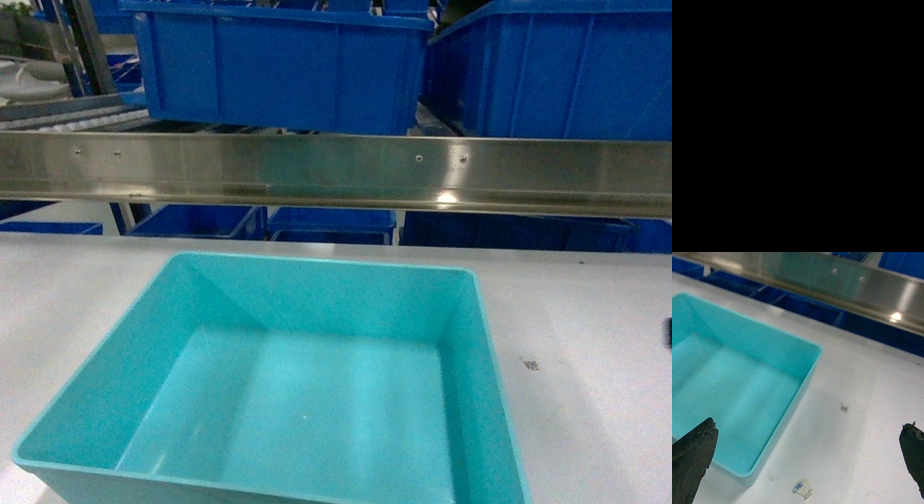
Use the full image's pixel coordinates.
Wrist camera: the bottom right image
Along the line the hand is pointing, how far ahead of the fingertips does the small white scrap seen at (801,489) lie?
~12 centimetres.

